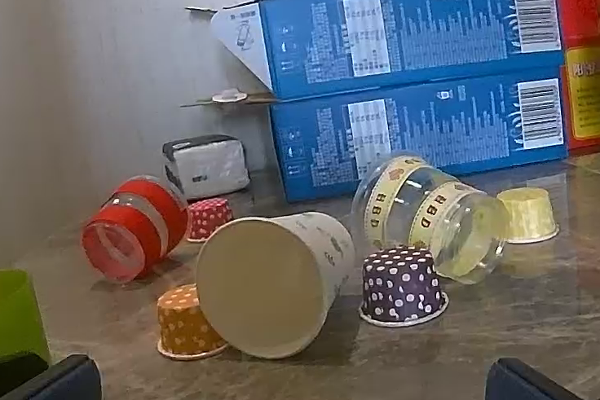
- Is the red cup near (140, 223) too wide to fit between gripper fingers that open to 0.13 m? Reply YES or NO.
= NO
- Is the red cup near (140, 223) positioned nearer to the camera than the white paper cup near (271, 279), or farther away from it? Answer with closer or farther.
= farther
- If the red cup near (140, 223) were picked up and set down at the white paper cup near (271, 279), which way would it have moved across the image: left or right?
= right
